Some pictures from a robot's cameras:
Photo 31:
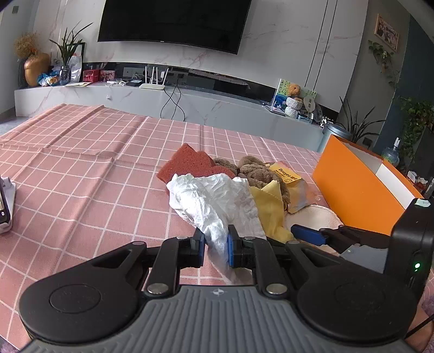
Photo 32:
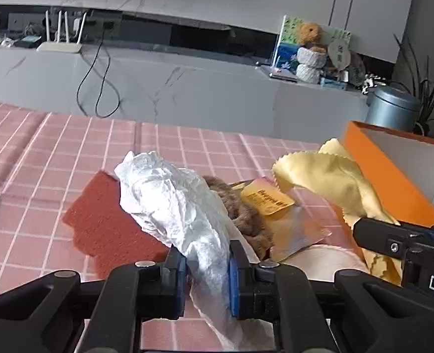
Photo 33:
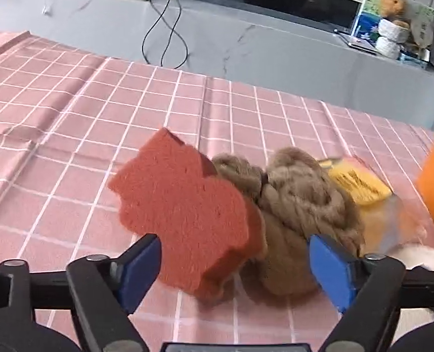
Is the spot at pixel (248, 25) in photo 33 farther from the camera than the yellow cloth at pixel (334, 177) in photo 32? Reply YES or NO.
YES
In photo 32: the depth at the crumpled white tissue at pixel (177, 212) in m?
0.14 m
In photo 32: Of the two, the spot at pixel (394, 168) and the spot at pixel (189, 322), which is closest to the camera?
The spot at pixel (189, 322)
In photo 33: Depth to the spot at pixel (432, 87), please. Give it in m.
1.47 m
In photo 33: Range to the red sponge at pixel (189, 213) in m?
0.23 m
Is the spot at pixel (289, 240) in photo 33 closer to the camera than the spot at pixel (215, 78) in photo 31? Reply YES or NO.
YES
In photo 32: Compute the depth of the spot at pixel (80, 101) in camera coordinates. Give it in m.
1.50 m
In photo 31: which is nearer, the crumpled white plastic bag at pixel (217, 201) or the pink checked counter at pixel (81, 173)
The crumpled white plastic bag
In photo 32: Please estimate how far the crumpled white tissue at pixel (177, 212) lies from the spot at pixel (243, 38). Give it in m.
1.73 m
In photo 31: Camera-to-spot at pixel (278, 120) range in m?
1.50 m
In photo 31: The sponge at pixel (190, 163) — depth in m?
0.26 m
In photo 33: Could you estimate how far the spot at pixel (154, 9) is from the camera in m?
1.36 m
